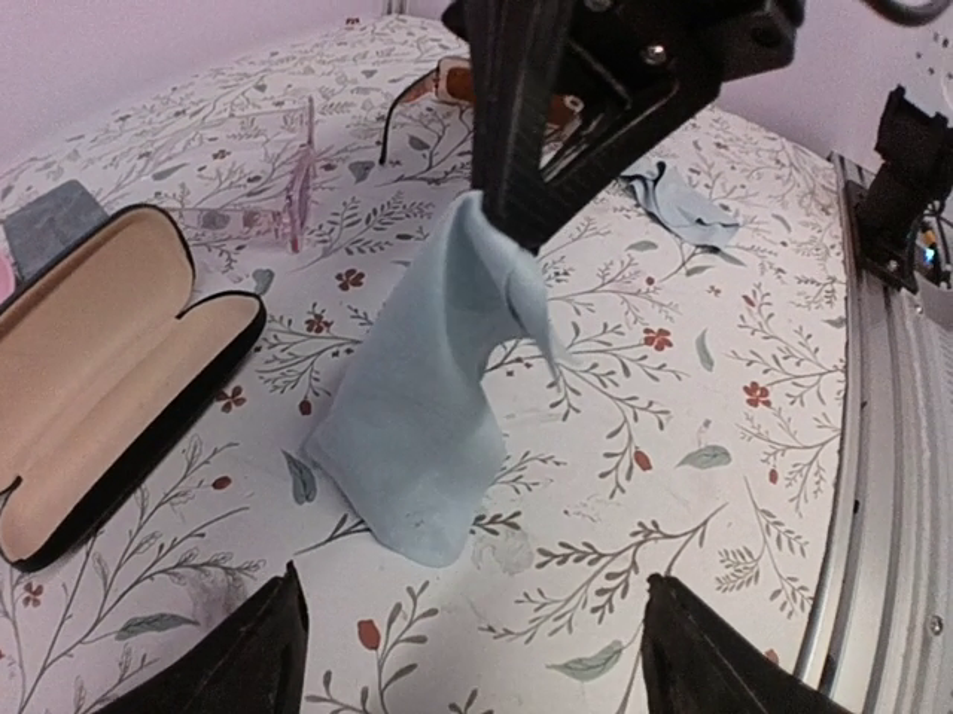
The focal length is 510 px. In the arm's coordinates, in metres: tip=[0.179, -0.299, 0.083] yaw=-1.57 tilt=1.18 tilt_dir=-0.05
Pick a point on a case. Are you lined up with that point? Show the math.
Case: at (110, 368)
Where the gripper would land, going straight down: (448, 654)
Gap right in the image ≈ -0.163 m
Gap up in the image ≈ 0.101 m
Image right, in the arm's axes = (cos(yaw), sin(yaw)) = (cos(-1.57), sin(-1.57)) = (0.001, -1.000)
Image up, in the arm's axes = (-sin(yaw), cos(yaw)) = (1.000, 0.001)
Move = gap right · image right + gap up · image up = -0.163 · (0.001, -1.000) + 0.101 · (1.000, 0.001) = (0.101, 0.163) m
New position = tip + move = (0.179, -0.299) + (0.101, 0.163) = (0.280, -0.136) m
Length of the move = √(0.101² + 0.163²) = 0.192 m
Lined up (within 0.02 m)? 0.192 ≥ 0.02, so no
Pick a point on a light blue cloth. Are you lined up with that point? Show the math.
Light blue cloth: at (408, 439)
Where the gripper would land, going straight down: (448, 654)
Gap right in the image ≈ -0.017 m
Gap up in the image ≈ 0.059 m
Image right, in the arm's axes = (cos(yaw), sin(yaw)) = (cos(-1.57), sin(-1.57)) = (0.001, -1.000)
Image up, in the arm's axes = (-sin(yaw), cos(yaw)) = (1.000, 0.001)
Move = gap right · image right + gap up · image up = -0.017 · (0.001, -1.000) + 0.059 · (1.000, 0.001) = (0.059, 0.017) m
New position = tip + move = (0.179, -0.299) + (0.059, 0.017) = (0.238, -0.282) m
Length of the move = √(0.059² + 0.017²) = 0.061 m
Lined up (within 0.02 m)? 0.061 ≥ 0.02, so no
